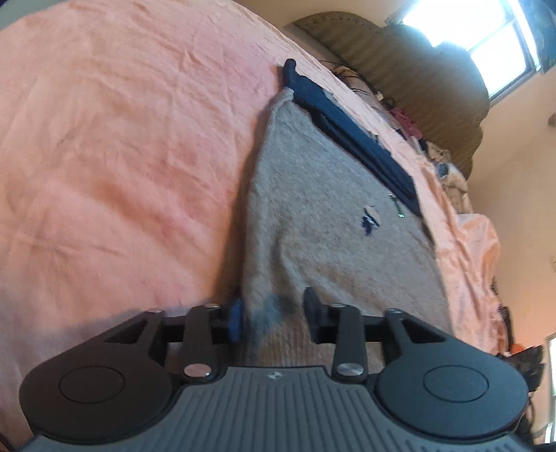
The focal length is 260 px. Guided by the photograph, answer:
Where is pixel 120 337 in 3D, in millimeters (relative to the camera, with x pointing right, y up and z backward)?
(-54, -37, -74)

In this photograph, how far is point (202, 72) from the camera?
0.240m

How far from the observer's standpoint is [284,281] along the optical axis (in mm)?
171

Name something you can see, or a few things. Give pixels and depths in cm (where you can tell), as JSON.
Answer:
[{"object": "bright window", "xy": [486, 38]}, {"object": "dark navy band", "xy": [351, 129]}, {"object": "small navy motif", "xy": [368, 222], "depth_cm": 30.6}, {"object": "pink bedsheet", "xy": [114, 167], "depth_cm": 13.3}, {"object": "small grey fuzzy sweater", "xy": [333, 222], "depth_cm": 25.3}, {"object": "padded headboard", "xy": [417, 80], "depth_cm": 128.7}]

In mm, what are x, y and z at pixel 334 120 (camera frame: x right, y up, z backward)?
(95, 174, -377)

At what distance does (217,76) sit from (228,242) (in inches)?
8.10

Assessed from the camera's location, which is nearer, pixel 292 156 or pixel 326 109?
pixel 292 156

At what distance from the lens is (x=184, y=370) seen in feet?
0.195

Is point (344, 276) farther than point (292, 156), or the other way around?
point (292, 156)

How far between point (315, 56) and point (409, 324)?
158.9 cm

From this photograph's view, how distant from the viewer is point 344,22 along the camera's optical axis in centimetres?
105.3

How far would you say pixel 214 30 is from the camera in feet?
1.070

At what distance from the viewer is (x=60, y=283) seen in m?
0.089

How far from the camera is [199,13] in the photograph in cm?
33.2

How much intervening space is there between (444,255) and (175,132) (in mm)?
582

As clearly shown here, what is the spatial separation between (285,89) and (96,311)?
350 millimetres

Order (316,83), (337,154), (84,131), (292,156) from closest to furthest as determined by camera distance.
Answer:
1. (84,131)
2. (292,156)
3. (337,154)
4. (316,83)

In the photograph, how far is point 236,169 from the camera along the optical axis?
0.201 meters
